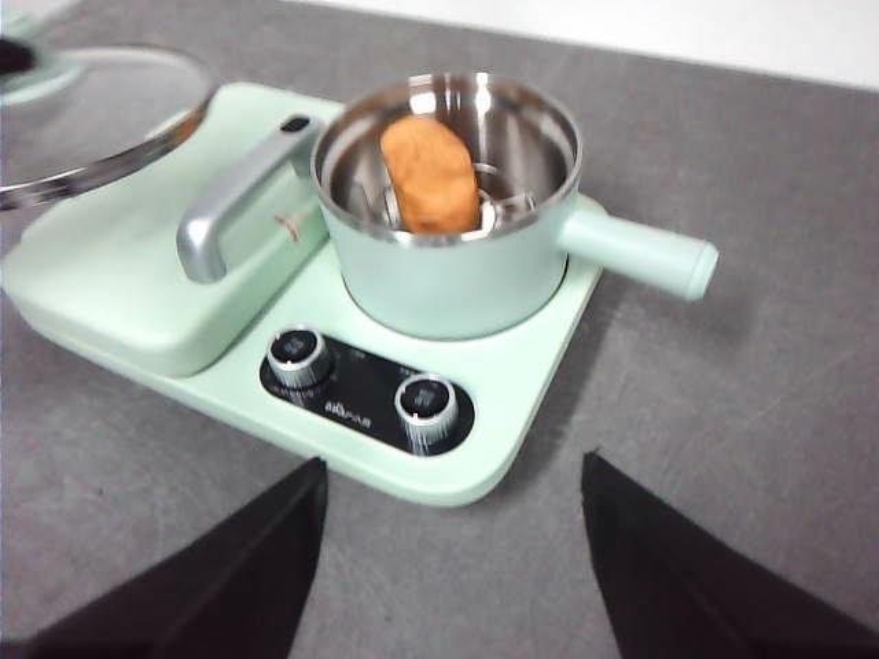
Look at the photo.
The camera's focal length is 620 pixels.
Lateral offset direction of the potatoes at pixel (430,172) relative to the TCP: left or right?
Should be left.

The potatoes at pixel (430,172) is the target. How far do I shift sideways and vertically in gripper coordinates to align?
The gripper should go 12 mm to the left and 27 mm up.

